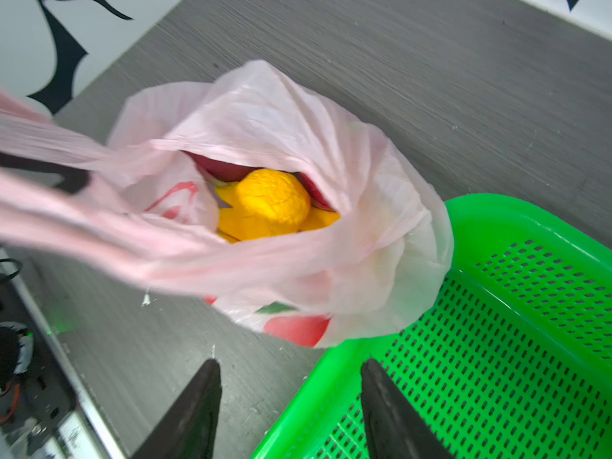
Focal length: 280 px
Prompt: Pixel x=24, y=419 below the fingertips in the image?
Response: Yes

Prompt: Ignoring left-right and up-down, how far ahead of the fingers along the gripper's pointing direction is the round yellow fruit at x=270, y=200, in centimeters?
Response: 15.7 centimeters

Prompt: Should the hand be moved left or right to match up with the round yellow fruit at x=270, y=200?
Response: Left

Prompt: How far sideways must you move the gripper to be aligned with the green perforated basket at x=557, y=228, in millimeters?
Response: Right by 195 millimeters

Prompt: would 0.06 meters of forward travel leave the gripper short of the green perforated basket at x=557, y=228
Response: Yes

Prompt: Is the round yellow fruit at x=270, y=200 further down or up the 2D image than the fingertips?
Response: Up

